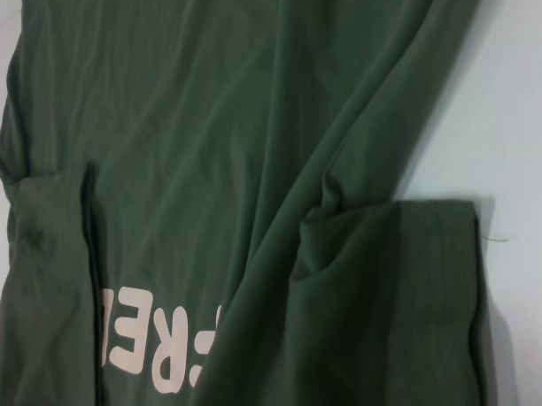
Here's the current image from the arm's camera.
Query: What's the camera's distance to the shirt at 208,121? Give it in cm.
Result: 32.6 centimetres
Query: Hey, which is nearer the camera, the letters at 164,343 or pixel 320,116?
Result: Pixel 320,116
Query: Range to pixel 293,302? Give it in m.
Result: 0.237 metres
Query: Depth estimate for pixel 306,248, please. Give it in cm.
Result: 23.3 centimetres
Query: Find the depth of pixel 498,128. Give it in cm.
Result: 21.2 centimetres
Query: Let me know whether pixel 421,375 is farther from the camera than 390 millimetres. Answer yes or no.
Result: No
